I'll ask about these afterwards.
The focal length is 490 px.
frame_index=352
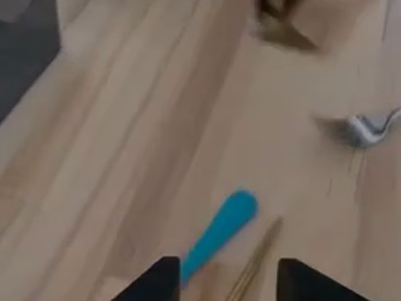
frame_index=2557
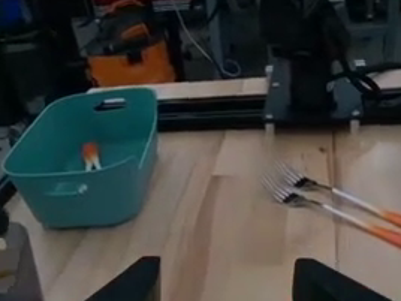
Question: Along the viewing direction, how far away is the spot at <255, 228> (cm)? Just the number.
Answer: 47.8

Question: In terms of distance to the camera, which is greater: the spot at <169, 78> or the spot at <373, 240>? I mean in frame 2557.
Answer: spot at <169, 78>

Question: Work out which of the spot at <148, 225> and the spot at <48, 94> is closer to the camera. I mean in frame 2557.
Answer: spot at <148, 225>

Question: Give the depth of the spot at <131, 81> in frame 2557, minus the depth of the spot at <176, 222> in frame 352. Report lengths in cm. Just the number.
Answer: 242.4

